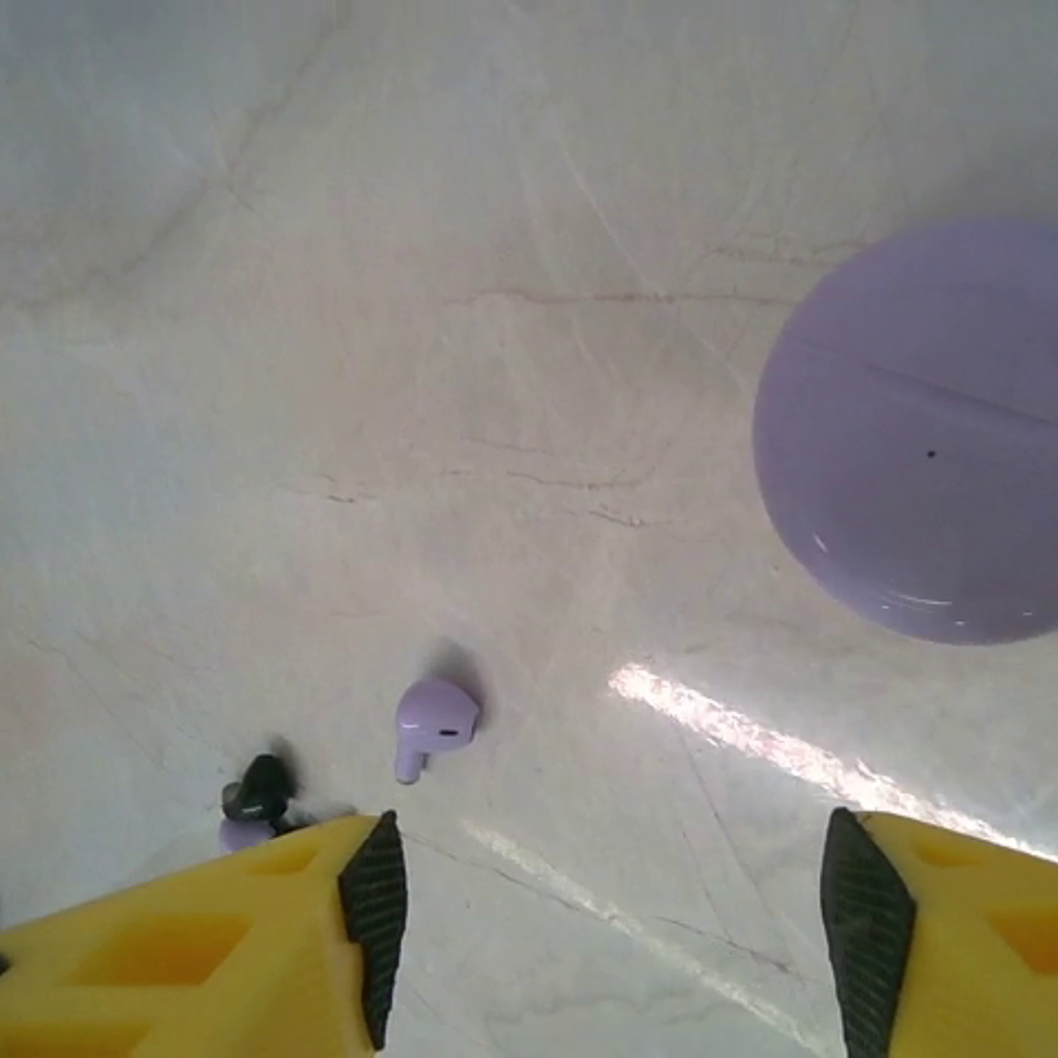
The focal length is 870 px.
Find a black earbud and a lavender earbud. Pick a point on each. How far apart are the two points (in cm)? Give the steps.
Black earbud: at (261, 785), depth ≈ 22.1 cm
Lavender earbud: at (435, 724), depth ≈ 17.4 cm
Gap in the image plane ≈ 6.0 cm
Depth gap = 22.1 - 17.4 = 4.7 cm
Total distance = sqrt(gap in the image plane^2 + depth gap^2) = sqrt(6.0^2 + 4.7^2) = 7.6 cm
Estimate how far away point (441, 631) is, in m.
0.180
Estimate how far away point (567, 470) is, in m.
0.151
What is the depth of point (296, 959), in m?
0.064
